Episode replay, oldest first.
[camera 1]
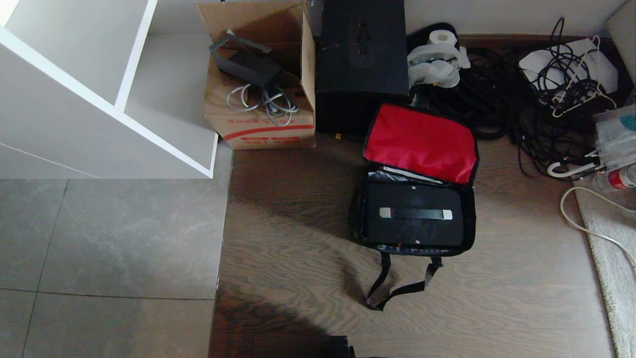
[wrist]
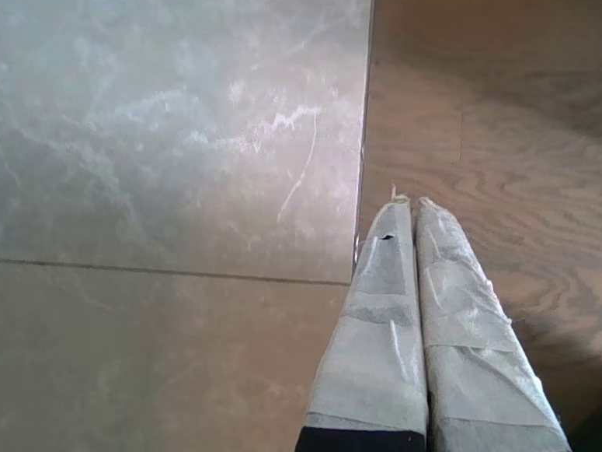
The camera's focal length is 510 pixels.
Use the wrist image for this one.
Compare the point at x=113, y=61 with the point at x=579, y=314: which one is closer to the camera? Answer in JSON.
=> {"answer": "point at x=579, y=314"}
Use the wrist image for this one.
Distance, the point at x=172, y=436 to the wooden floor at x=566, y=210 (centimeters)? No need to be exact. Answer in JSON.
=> {"answer_cm": 58}
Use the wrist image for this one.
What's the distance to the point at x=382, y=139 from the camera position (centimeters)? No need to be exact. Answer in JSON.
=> {"answer_cm": 67}
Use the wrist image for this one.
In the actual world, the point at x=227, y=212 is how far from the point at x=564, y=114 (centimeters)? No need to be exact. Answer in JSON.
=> {"answer_cm": 47}
